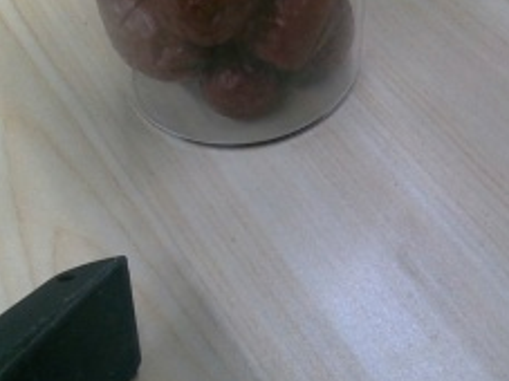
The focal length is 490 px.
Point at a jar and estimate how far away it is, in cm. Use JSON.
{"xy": [236, 45], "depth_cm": 10.0}
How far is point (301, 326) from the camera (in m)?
0.100
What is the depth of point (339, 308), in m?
0.101
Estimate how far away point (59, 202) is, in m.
0.113
